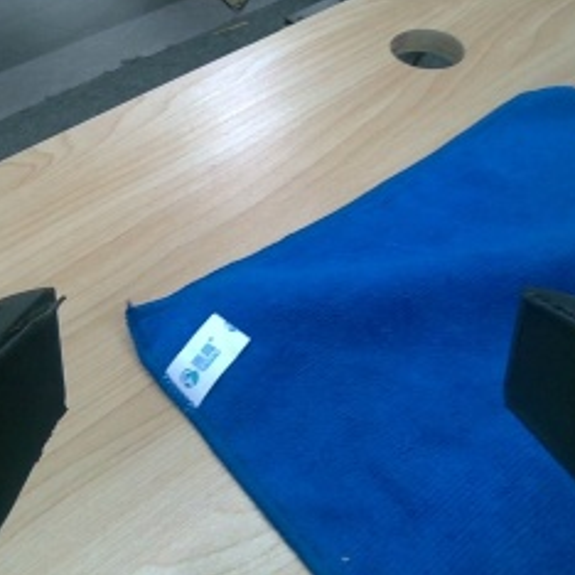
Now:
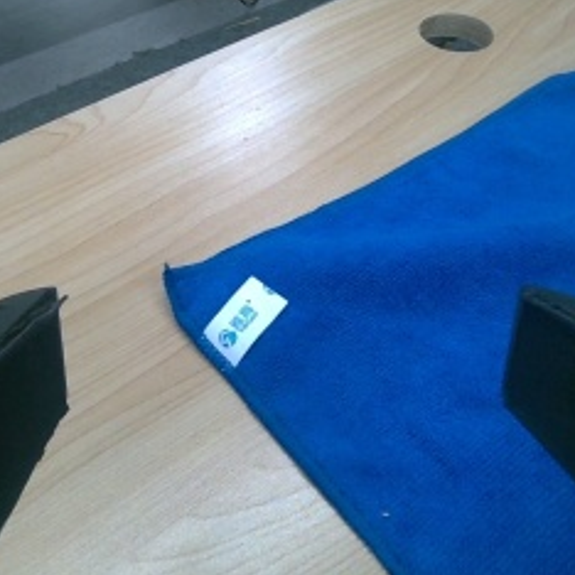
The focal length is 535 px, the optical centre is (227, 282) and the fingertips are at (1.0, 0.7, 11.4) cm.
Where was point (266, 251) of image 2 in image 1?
[230, 286]
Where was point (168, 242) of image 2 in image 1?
[133, 277]
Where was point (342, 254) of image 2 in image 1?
[305, 287]
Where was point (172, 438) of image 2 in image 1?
[134, 482]
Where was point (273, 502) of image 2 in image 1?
[234, 547]
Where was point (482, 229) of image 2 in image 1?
[450, 257]
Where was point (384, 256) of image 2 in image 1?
[348, 289]
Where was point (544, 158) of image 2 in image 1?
[512, 179]
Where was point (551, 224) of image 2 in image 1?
[517, 251]
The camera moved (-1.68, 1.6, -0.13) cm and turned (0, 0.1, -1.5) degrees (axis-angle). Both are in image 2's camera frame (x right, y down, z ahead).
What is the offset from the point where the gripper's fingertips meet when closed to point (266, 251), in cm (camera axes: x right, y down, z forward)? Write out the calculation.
Match in image 1: (230, 286)
Lens distortion: small
Corrected for the turn = (230, 286) rotated by (0, -0.1, 1.5) degrees = (229, 286)
Disparity in x = 229 − 266 = -37 px
Pixels from centre = 229 − 227 = 2 px
Depth = (focal length × move right − pixels from centre × move ahead) / disparity = (535 × (-1.68) − 2 × (-0.13)) / (-37) = (-898.8 − (-0.26)) / (-37) = -898.54 / (-37) = 24.3 cm
Right of the camera = (x − centre x) × depth / focal length = (266 − 227) × 24.3 / 535 = 1.8 cm
Down from the camera = (y − centre y) × depth / focal length = (251 − 282) × 24.3 / 535 = -1.4 cm
Offset = (right, down, depth) − fingertips = (1.8, -1.4, 24.3) − (1.0, 0.7, 11.4) = (0.8, -2.1, 12.9) cm
Would closing now pinch that exact spot? no
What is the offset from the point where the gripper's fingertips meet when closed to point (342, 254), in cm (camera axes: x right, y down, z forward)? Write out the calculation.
Match in image 1: (305, 287)
Lens distortion: small
Corrected for the turn = (305, 287) rotated by (0, -0.1, 1.5) degrees = (304, 289)
Disparity in x = 304 − 342 = -38 px
Pixels from centre = 304 − 227 = 77 px
Depth = (focal length × move right − pixels from centre × move ahead) / disparity = (535 × (-1.68) − 77 × (-0.13)) / (-38) = (-898.8 − (-10.01)) / (-38) = -888.79 / (-38) = 23.4 cm
Right of the camera = (x − centre x) × depth / focal length = (342 − 227) × 23.4 / 535 = 5.0 cm
Down from the camera = (y − centre y) × depth / focal length = (254 − 282) × 23.4 / 535 = -1.2 cm
Offset = (right, down, depth) − fingertips = (5.0, -1.2, 23.4) − (1.0, 0.7, 11.4) = (4.0, -1.9, 12.0) cm
Would closing now pinch that exact spot? no
